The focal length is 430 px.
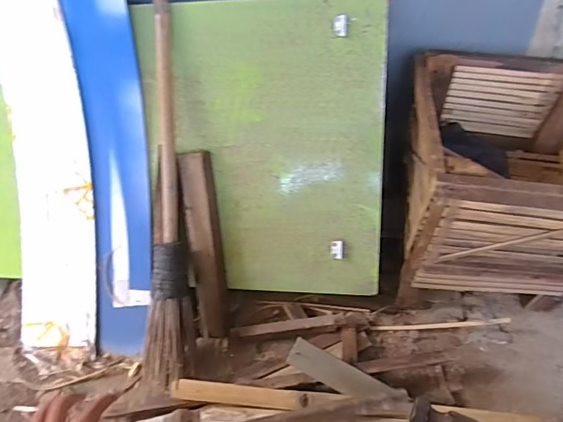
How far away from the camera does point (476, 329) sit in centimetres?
87.7

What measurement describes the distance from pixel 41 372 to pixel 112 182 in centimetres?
43.5

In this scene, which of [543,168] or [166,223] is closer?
[166,223]

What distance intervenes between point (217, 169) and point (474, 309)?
617 mm

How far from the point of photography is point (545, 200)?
0.607 m

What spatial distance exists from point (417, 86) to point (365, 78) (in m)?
0.097

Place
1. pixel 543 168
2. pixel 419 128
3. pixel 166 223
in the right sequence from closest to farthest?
pixel 419 128 → pixel 166 223 → pixel 543 168

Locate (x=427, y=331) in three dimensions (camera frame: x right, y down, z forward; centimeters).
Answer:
(30.6, 25.3, 89.2)

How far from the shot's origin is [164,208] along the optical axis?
0.841 meters

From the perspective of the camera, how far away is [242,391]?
78.6 cm

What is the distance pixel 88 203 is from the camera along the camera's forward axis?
0.914 m

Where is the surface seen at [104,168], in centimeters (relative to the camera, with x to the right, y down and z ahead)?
(-36.7, -8.9, 89.8)

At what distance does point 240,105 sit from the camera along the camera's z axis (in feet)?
2.763

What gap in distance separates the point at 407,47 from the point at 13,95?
83.3 centimetres

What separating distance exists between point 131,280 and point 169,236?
0.521ft

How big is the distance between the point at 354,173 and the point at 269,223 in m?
0.199

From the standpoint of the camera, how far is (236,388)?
2.578 feet

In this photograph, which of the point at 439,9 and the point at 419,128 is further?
the point at 439,9

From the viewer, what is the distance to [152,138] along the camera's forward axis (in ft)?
2.896

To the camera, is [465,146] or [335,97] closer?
[335,97]

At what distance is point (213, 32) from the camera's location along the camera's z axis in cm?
81.9

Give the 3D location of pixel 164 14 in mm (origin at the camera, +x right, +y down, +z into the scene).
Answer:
(-219, -369, 810)

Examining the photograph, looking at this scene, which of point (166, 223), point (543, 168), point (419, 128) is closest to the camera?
point (419, 128)
